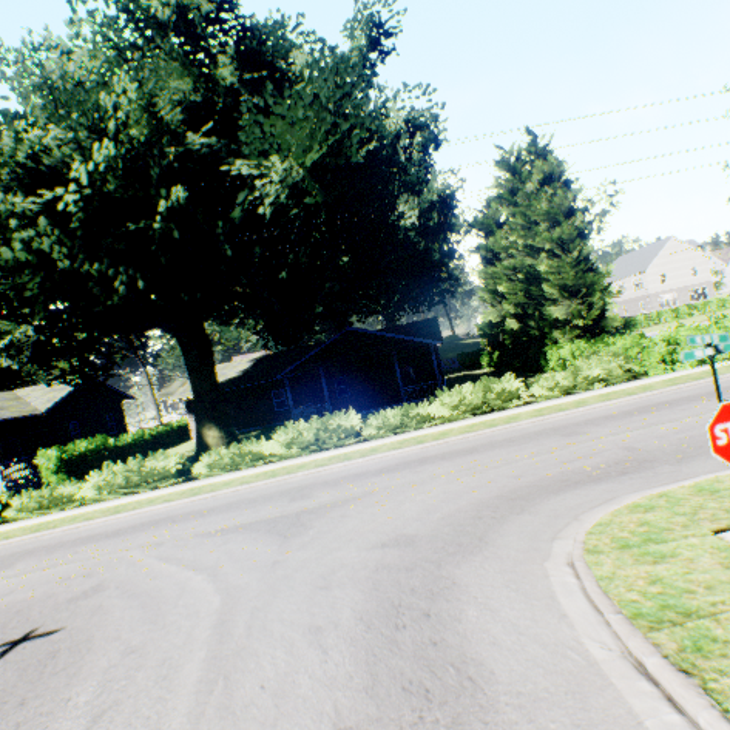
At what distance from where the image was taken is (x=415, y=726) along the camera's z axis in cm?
444

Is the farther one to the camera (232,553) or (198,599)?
(232,553)

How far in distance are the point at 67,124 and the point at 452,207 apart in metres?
34.4

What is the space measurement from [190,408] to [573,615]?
38.2m

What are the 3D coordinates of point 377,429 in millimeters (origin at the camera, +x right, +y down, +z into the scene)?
(578, 2716, 20565)

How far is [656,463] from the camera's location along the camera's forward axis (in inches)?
385

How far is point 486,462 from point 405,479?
2245mm

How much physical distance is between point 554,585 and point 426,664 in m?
1.99

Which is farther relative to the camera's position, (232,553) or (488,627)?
(232,553)

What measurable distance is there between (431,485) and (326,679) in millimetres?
6932

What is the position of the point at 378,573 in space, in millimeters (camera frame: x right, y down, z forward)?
(243, 3287, 7780)

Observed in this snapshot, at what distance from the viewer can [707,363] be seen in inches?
810

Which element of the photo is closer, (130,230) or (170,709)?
(170,709)

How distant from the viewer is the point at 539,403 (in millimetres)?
20201

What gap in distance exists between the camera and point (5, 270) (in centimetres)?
1877

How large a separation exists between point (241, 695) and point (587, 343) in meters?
25.1

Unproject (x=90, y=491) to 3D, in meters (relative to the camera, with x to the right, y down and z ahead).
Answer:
(-10.81, 5.04, 20.50)

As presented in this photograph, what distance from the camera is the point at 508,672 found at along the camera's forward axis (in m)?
4.83

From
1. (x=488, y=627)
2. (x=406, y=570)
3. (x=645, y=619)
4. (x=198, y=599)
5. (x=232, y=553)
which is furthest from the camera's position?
(x=232, y=553)

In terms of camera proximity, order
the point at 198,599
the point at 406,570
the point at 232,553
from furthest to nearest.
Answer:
the point at 232,553 → the point at 198,599 → the point at 406,570

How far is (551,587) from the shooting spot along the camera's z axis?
6107 millimetres

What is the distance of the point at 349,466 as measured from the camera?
1674 centimetres

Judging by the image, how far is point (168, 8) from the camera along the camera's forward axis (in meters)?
23.3
